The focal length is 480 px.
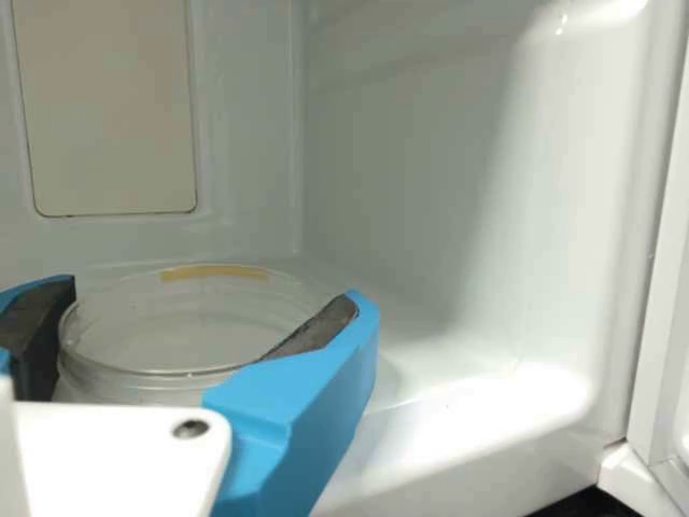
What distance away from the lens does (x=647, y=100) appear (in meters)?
0.144

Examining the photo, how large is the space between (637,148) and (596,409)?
87mm

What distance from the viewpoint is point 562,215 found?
6.68 inches

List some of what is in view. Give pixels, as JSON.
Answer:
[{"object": "petri dish", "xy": [172, 336]}]

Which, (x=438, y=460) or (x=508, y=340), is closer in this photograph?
(x=438, y=460)

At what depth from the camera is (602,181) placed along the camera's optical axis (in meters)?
0.155

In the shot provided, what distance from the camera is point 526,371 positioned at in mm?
186

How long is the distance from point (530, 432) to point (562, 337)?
38 millimetres

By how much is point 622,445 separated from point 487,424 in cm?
5.8

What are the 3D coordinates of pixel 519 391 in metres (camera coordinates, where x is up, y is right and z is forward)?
(-0.048, 0.063, 0.175)

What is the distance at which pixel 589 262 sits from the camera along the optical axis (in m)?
0.162

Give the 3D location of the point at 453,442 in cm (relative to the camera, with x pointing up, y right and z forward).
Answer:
(-5.6, 3.3, 14.8)

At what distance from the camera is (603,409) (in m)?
0.167

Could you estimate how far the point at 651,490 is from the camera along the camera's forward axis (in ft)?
0.523

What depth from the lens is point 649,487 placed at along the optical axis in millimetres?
160

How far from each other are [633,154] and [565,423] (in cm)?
8.8
